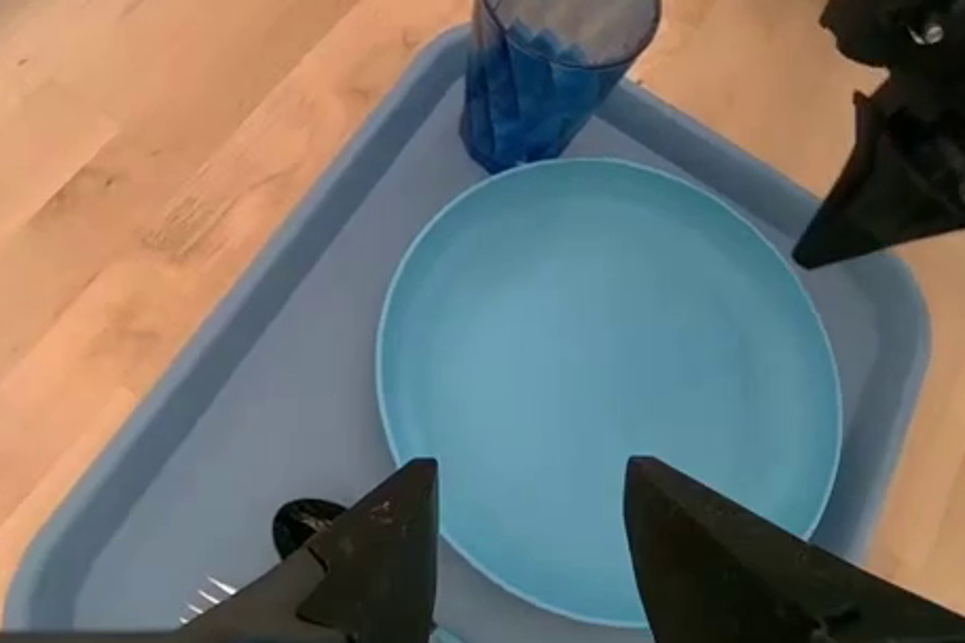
Q: Is a leftward sweep from the image centre the one that risks meeting the tray seen at (252, 432)?
A: yes
Q: To put the tray seen at (252, 432) dead centre, is aiming the camera a bit more to the right the correct fix?
A: no
